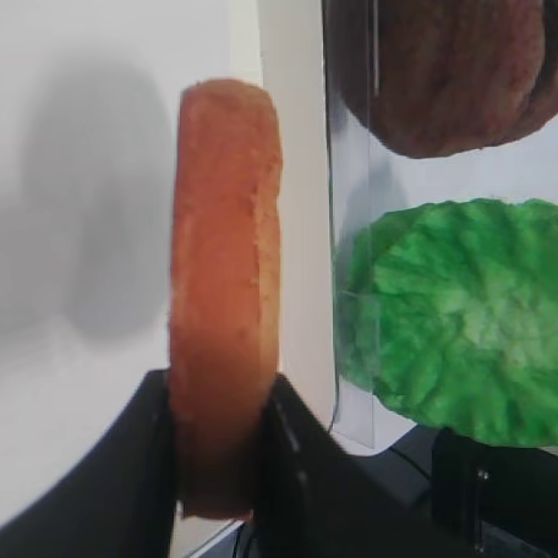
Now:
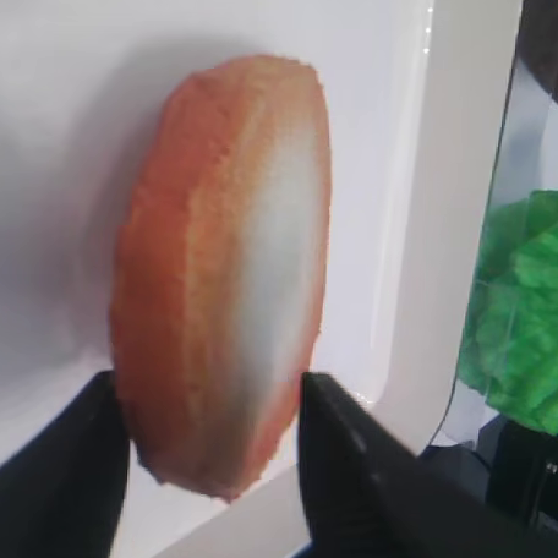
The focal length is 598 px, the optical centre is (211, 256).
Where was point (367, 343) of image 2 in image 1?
hidden
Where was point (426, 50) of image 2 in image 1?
hidden
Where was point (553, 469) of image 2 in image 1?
[485, 476]
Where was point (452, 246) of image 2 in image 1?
[312, 263]
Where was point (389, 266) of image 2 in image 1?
hidden
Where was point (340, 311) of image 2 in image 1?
hidden
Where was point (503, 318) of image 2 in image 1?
[374, 323]
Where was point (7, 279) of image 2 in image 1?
out of view
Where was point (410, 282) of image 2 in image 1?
[288, 298]
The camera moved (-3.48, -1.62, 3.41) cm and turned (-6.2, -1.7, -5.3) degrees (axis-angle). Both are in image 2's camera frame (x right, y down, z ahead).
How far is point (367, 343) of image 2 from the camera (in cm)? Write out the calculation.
Same point in image 1: hidden, so can't triangulate
Depth ≈ 23.9 cm
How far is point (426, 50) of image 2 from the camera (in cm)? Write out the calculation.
Same point in image 1: hidden, so can't triangulate
Depth ≈ 19.3 cm
